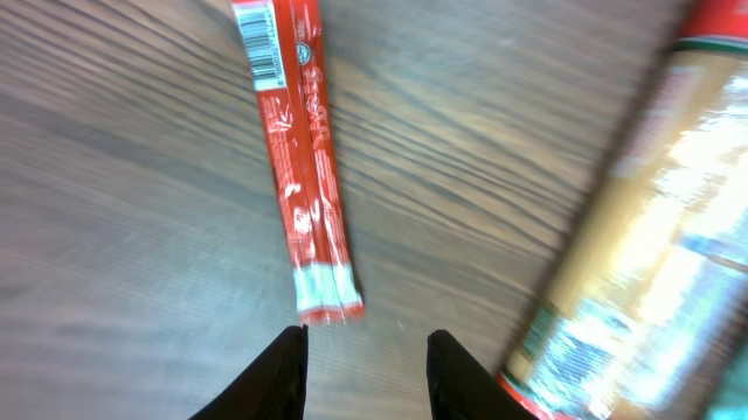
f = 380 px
end effector centering move for the red stick packet @ (274, 21) - left 3.9 cm, up 7.7 cm
remaining stroke from the jaw tips to the red stick packet @ (274, 21) - 9.5 cm
